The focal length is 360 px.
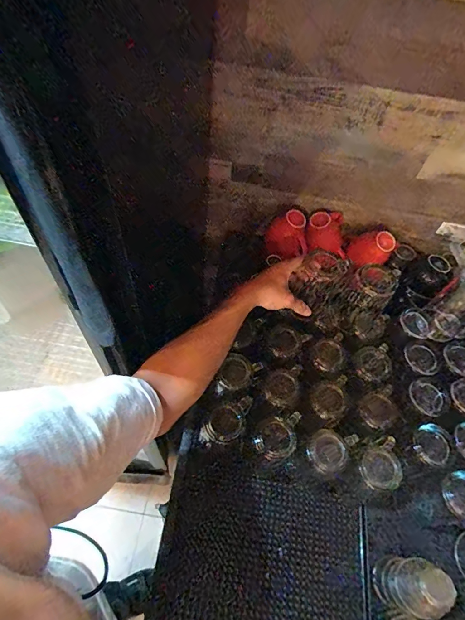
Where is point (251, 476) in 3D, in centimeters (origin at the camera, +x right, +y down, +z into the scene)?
(3.0, 26.9, 58.4)

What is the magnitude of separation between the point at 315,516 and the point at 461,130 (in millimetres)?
709

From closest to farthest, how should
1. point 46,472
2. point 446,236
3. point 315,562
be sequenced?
point 46,472 → point 315,562 → point 446,236

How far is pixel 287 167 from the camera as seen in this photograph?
767 mm

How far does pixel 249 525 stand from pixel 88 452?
0.381 meters

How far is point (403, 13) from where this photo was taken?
541mm

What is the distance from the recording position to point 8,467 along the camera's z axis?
21.1 cm

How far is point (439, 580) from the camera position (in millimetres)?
422

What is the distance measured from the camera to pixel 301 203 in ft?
2.703

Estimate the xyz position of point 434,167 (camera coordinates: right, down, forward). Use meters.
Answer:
(0.402, -0.284, 0.718)

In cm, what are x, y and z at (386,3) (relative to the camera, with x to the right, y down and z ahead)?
(22.7, -45.2, 53.3)

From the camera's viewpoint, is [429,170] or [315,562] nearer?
[315,562]

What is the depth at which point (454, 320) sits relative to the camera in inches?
24.17

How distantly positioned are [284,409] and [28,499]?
15.88 inches

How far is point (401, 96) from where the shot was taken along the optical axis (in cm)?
61.4

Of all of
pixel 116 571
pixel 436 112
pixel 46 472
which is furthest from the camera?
pixel 116 571

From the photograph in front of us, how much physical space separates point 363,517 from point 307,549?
10.7 cm

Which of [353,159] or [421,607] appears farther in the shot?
[353,159]

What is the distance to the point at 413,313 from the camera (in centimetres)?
63.8

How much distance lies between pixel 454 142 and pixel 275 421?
0.601 m

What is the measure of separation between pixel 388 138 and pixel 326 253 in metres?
0.272

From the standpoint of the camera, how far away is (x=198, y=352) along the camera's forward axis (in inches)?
18.78

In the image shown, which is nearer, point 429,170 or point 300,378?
point 300,378
